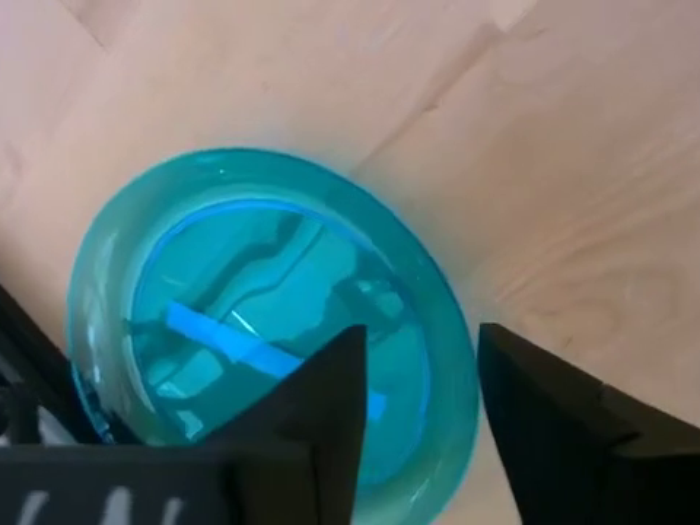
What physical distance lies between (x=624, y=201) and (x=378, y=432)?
0.345 ft

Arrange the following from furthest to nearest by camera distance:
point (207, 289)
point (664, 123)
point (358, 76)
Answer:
1. point (207, 289)
2. point (358, 76)
3. point (664, 123)

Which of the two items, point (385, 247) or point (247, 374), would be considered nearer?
point (385, 247)

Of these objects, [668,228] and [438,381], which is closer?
[668,228]

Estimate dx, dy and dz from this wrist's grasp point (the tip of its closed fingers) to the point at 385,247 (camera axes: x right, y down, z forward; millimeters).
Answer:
(-5, -25, 38)

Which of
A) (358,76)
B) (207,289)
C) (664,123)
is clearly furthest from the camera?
(207,289)

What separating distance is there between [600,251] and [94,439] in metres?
0.19

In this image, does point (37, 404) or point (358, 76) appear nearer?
point (358, 76)

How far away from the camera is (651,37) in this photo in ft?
0.38

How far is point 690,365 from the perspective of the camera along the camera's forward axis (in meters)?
0.13

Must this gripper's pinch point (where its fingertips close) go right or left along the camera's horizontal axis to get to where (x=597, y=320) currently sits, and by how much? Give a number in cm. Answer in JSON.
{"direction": "right", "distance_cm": 5.7}

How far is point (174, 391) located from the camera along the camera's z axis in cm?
18.0

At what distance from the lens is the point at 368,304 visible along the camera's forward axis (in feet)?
0.50

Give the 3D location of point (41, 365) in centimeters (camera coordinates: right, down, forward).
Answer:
(-12.4, 4.1, 19.4)

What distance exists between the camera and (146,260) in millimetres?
173

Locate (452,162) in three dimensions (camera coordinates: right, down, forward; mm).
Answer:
(31, -30, 139)

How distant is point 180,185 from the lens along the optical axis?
16.1 centimetres

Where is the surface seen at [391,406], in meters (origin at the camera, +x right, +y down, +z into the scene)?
(0.014, 0.048, 0.156)

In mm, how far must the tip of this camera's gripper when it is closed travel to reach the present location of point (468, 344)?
44

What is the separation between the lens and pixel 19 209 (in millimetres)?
194

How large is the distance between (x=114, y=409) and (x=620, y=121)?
200mm

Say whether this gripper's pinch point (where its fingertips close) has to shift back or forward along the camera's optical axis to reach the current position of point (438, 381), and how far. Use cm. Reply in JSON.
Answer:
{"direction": "forward", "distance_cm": 4.2}

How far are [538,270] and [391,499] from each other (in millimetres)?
94

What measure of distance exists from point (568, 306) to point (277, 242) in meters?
0.09

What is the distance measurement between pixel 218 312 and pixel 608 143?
0.13 m

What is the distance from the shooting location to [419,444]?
0.16 metres

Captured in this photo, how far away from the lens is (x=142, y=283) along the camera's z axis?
176 millimetres
